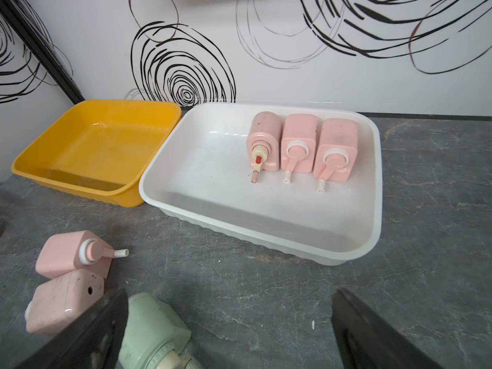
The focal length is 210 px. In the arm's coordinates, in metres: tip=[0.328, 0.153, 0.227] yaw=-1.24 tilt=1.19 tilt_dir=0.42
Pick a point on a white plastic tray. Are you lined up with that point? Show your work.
White plastic tray: at (324, 228)
Spot straight below the gripper: (267, 348)
Offset right in the image ≈ 0.101 m
Offset up in the image ≈ 0.137 m
Image right, in the arm's axes = (cos(yaw), sin(yaw)) = (cos(-1.24), sin(-1.24)) = (0.325, -0.946)
Image up, in the arm's axes = (-sin(yaw), cos(yaw)) = (0.946, 0.325)
Move = offset right × image right + offset up × image up = 0.101 × (0.325, -0.946) + 0.137 × (0.946, 0.325) = (0.162, -0.051) m
New position = tip + move = (0.328, 0.153) + (0.162, -0.051) = (0.490, 0.102) m
Distance to move = √(0.162² + (-0.051)²) = 0.170 m
Lined up (within 0.02 m)? 0.170 ≥ 0.02, so no
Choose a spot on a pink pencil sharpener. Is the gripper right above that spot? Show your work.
Pink pencil sharpener: at (73, 250)
Spot straight below the gripper: (267, 348)
Offset right in the image ≈ -0.251 m
Offset up in the image ≈ 0.096 m
Image right, in the arm's axes = (cos(yaw), sin(yaw)) = (cos(-1.24), sin(-1.24)) = (0.325, -0.946)
Image up, in the arm's axes = (-sin(yaw), cos(yaw)) = (0.946, 0.325)
Move = offset right × image right + offset up × image up = -0.251 × (0.325, -0.946) + 0.096 × (0.946, 0.325) = (0.009, 0.269) m
New position = tip + move = (0.328, 0.153) + (0.009, 0.269) = (0.337, 0.422) m
Distance to move = √(0.009² + 0.269²) = 0.269 m
Lined up (within 0.02 m)? 0.269 ≥ 0.02, so no
